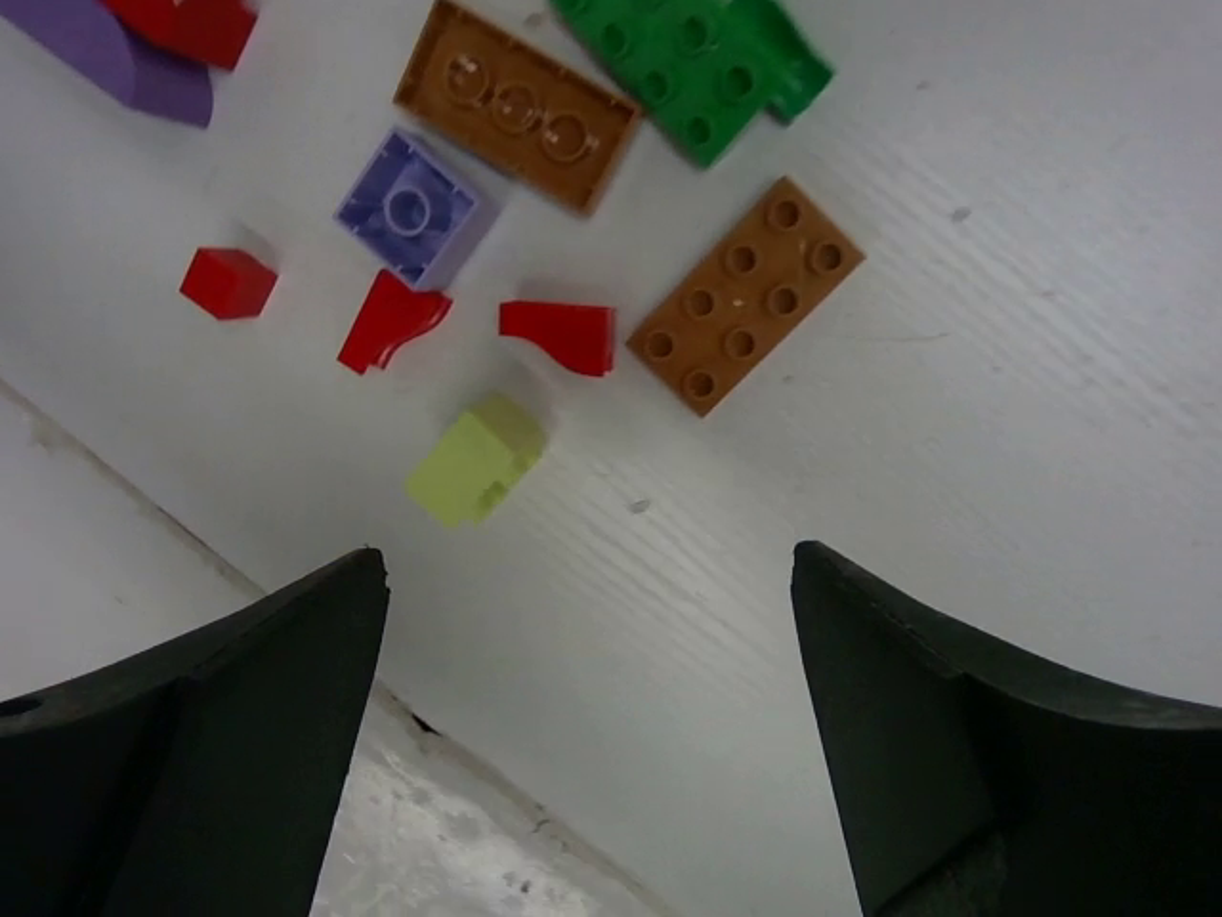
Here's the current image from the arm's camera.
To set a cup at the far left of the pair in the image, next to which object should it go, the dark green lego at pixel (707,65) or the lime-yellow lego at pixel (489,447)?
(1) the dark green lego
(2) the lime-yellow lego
2

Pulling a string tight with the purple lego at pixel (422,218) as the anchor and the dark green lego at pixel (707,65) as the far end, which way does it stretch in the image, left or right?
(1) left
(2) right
2

